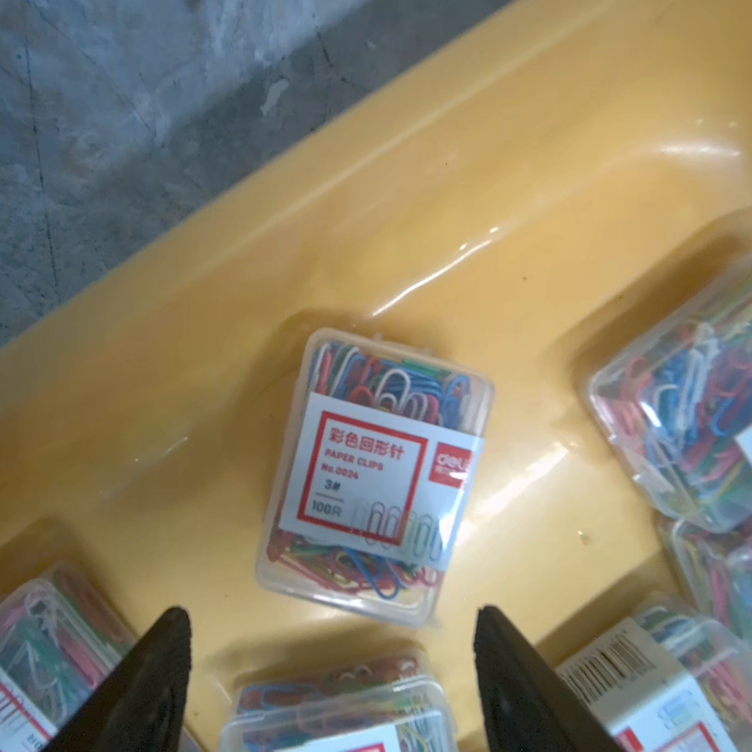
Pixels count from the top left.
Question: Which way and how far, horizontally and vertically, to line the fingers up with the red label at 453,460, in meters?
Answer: 0.033 meters right / 0.020 meters up

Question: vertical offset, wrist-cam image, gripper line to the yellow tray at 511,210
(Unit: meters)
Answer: 0.075 meters up

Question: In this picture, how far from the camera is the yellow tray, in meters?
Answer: 0.126 meters

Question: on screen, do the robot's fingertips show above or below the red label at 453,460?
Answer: below

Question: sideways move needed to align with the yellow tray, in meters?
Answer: 0.054 meters right

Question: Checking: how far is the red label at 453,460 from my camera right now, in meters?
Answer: 0.113 meters

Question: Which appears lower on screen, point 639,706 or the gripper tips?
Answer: point 639,706

